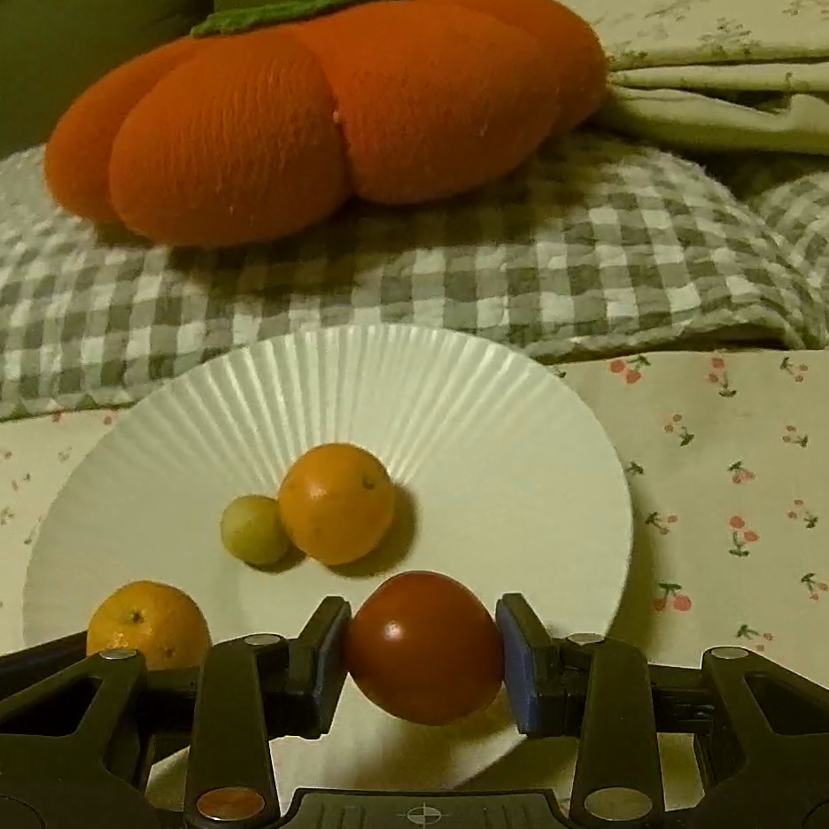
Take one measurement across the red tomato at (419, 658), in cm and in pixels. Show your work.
Physical size ≈ 2.9 cm
Edge pixels: (375, 703), (479, 600)
Size in pixels = √((479 - 375)² + (703 - 600)²) = 146 px
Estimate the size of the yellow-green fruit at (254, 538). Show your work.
Physical size ≈ 2.6 cm
Edge pixels: (241, 497), (264, 566)
Size in pixels = √((264 - 241)² + (566 - 497)²) = 73 px
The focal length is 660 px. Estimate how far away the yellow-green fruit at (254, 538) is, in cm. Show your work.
Distance = focal length · physical size / size in pixels = 660 · 2.6 / 73 = 23.5 cm
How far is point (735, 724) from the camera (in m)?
0.07
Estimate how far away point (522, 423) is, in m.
0.24
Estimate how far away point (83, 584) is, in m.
0.21
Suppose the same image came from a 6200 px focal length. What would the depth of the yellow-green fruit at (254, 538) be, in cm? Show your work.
Distance = focal length · physical size / size in pixels = 6200 · 2.6 / 73 = 220.8 cm
